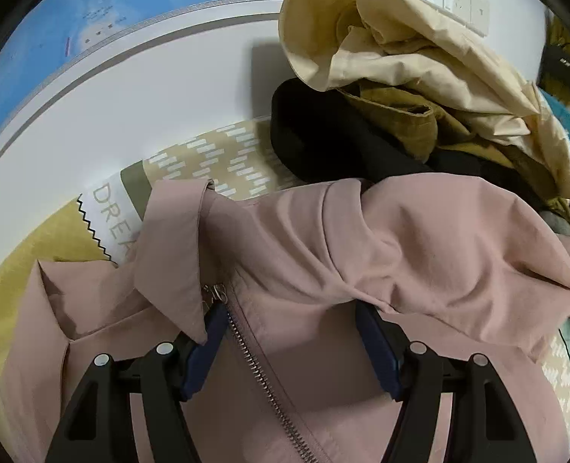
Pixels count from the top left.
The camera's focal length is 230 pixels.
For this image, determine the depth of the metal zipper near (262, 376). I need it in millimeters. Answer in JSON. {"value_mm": 95}
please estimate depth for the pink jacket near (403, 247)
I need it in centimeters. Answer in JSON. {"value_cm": 10.6}
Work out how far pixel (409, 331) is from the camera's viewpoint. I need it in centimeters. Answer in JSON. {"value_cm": 10.0}
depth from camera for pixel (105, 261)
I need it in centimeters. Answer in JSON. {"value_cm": 17.9}
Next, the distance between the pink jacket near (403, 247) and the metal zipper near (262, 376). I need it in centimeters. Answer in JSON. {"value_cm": 9.3}
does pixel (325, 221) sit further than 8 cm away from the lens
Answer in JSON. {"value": true}
